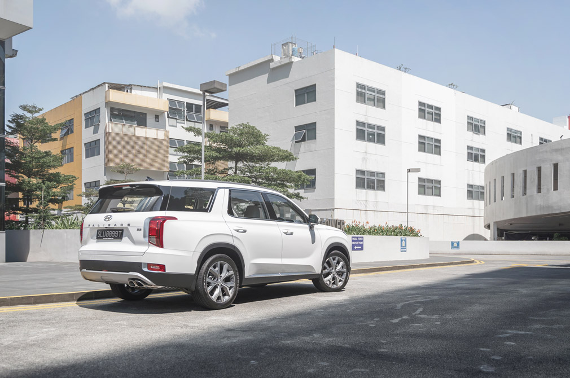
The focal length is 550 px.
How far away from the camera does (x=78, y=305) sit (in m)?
8.52

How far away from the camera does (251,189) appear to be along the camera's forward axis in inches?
355

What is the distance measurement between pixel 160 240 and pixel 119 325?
1.25 metres

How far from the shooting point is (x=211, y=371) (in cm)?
448

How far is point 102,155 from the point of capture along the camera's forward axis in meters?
49.3

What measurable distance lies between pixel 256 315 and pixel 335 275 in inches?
129

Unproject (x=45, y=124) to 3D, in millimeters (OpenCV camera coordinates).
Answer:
(-16770, -4484, 38156)

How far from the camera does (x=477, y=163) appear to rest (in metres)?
50.2

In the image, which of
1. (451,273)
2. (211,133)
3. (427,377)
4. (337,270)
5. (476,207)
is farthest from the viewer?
(476,207)

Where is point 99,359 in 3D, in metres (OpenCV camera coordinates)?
(-1.67, 1.53, 4.89)

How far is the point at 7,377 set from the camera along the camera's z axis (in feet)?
14.1

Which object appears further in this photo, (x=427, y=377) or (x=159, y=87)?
(x=159, y=87)

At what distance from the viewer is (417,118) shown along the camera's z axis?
43688 millimetres

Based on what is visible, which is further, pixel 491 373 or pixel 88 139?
pixel 88 139

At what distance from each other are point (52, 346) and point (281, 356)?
7.51ft

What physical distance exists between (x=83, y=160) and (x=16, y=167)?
21122mm

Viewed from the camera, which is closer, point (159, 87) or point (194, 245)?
point (194, 245)

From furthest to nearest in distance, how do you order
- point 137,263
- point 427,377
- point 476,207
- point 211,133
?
point 476,207
point 211,133
point 137,263
point 427,377

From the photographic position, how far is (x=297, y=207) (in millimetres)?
9820

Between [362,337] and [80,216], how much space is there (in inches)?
1403

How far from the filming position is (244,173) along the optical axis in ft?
97.6

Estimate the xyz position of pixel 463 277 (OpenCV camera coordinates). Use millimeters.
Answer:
(4846, 2412, 14789)

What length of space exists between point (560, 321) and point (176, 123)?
50732 millimetres
